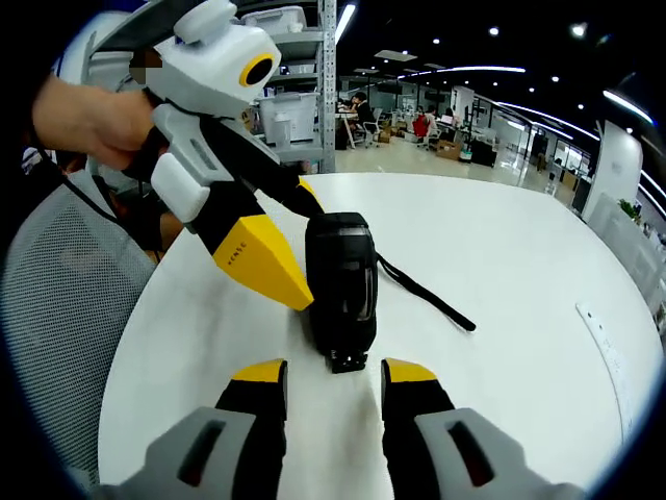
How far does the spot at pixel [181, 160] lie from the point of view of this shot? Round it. 7 centimetres
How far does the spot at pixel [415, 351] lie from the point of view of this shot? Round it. 16 centimetres
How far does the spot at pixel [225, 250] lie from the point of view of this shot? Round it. 9 centimetres
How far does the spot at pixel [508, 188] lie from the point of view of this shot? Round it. 53 centimetres
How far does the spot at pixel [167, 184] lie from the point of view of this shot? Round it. 7 centimetres
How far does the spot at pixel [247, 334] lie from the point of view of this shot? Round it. 17 centimetres
